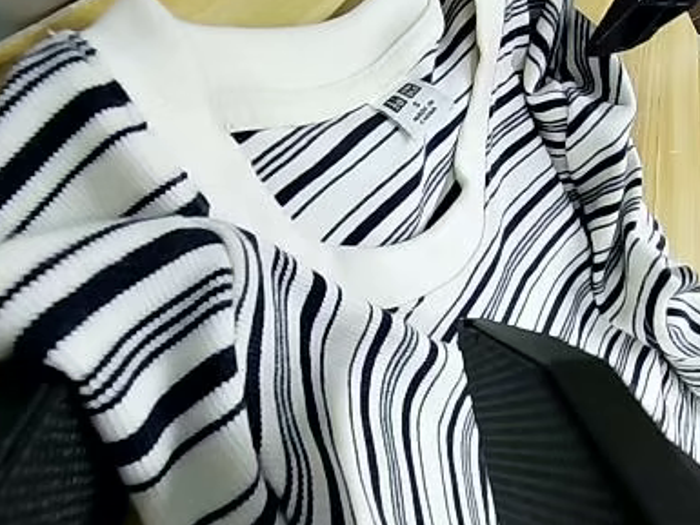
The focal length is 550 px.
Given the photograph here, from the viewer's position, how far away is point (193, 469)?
0.244 ft

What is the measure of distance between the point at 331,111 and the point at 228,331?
0.274 feet

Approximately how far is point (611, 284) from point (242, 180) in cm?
18.2

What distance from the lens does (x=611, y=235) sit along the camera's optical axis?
23.9cm

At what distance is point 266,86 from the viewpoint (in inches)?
5.01

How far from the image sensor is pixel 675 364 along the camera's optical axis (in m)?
0.251

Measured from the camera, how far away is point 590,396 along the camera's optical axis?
0.067 meters

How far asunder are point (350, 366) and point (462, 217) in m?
0.075

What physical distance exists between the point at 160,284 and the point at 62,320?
0.043 feet

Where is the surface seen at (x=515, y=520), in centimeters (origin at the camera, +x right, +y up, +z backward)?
(2.4, -3.8, -8.1)

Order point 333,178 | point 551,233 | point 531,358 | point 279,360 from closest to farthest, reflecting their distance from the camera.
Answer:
point 531,358
point 279,360
point 333,178
point 551,233

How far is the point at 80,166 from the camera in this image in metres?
0.080

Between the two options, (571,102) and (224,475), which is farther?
(571,102)

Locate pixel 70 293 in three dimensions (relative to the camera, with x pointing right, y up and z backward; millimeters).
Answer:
(-35, -4, -66)

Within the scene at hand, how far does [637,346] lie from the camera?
0.791 feet

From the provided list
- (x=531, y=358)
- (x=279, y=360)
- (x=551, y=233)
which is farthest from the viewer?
(x=551, y=233)

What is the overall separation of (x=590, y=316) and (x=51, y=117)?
0.205 meters

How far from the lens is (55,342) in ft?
0.209

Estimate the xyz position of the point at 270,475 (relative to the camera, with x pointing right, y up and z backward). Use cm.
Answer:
(-1.3, -3.4, -8.6)

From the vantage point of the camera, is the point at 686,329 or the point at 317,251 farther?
the point at 686,329

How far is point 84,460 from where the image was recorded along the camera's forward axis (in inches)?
2.64

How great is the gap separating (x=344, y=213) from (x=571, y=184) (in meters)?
0.136

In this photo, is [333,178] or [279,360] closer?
[279,360]
